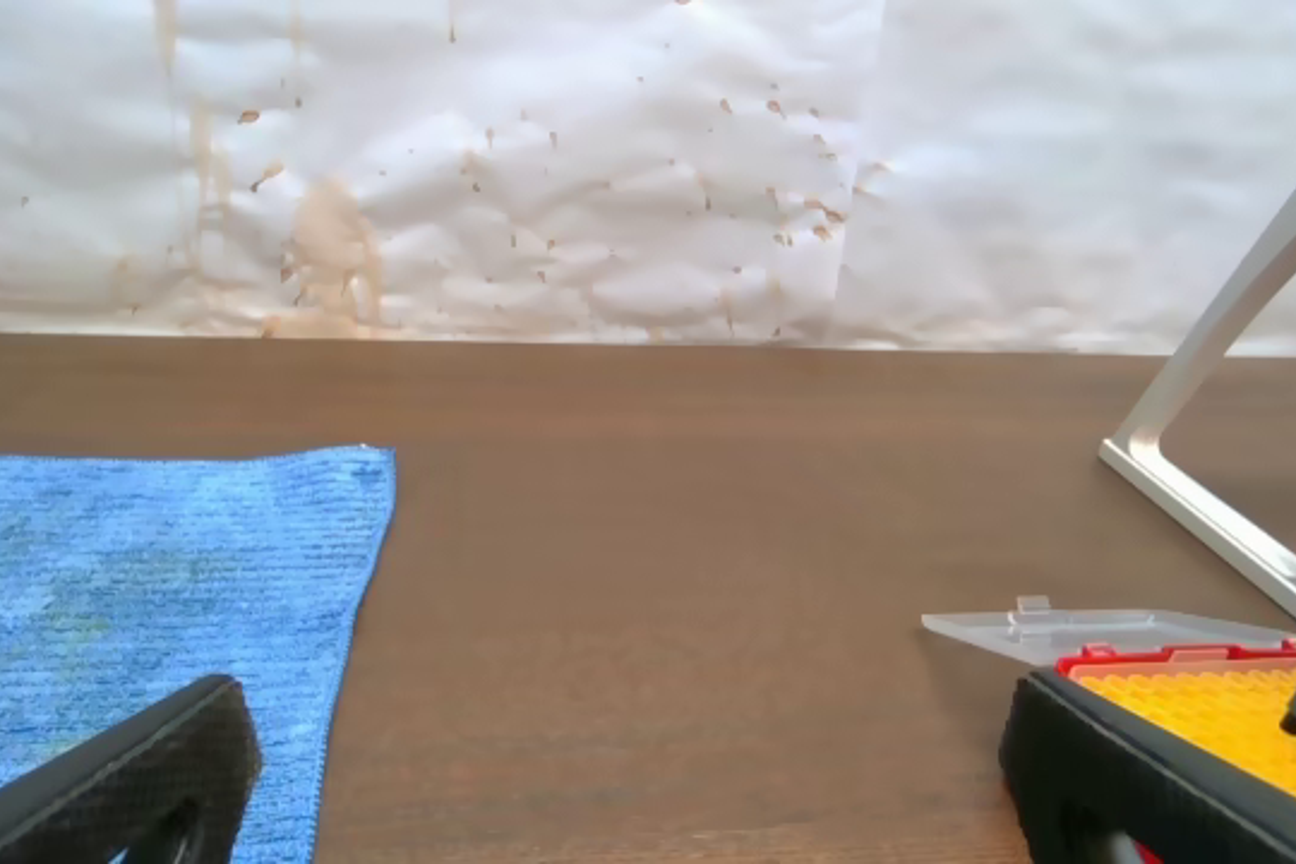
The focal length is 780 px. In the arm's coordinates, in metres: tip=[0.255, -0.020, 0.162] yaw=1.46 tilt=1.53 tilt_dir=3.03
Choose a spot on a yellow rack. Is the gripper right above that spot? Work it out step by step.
Yellow rack: at (1239, 723)
Where the gripper would land: below the image
Offset right in the image: about 0.238 m
Offset up in the image: about 0.149 m
Image right, in the arm's axes = (cos(yaw), sin(yaw)) = (cos(1.46), sin(1.46)) = (0.111, 0.994)
Image up, in the arm's axes = (-sin(yaw), cos(yaw)) = (-0.994, 0.111)
Move = offset right * image right + offset up * image up = 0.238 * (0.111, 0.994) + 0.149 * (-0.994, 0.111) = (-0.122, 0.253) m
New position = tip + move = (0.255, -0.020) + (-0.122, 0.253) = (0.133, 0.233) m
Length of the move = sqrt((-0.122)^2 + 0.253^2) = 0.281 m
Lined up (within 0.02 m)? 0.281 >= 0.02, so no
